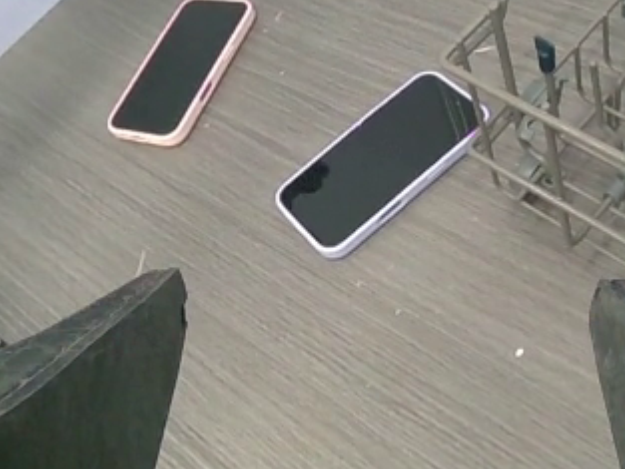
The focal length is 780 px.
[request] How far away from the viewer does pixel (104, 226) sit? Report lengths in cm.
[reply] That's 60.8cm.
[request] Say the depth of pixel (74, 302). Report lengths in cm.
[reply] That's 58.1cm.
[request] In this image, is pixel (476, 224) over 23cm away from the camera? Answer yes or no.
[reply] Yes.
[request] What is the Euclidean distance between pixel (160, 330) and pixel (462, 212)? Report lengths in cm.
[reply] I get 38.3cm.
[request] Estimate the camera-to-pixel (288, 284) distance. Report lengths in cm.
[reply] About 52.3cm from the camera.
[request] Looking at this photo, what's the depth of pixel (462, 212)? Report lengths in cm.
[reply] Roughly 50.3cm.
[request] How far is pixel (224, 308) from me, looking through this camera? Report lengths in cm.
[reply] Somewhere near 53.2cm.
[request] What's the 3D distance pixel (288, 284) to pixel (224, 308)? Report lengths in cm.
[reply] It comes to 4.6cm.
